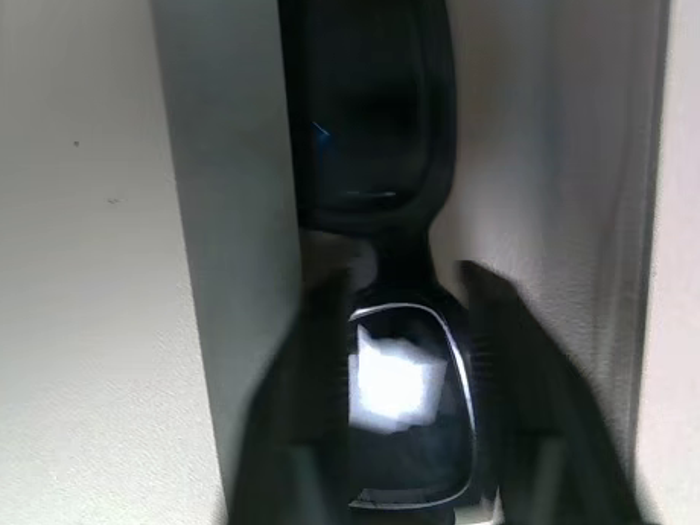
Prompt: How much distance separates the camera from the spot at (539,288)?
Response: 173 mm

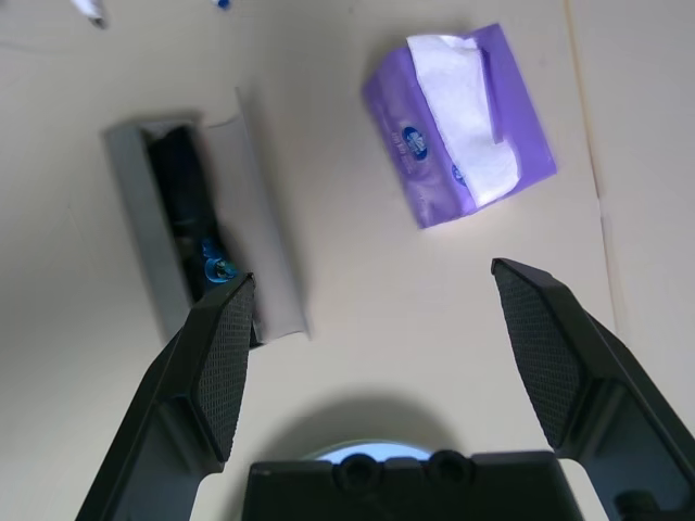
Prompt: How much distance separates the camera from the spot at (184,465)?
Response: 85 mm

